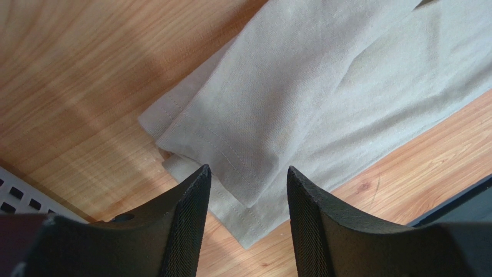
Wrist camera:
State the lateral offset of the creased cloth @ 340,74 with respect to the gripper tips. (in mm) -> That's 57 mm to the right.
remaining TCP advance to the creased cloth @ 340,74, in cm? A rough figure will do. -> The creased cloth @ 340,74 is 5 cm ahead.
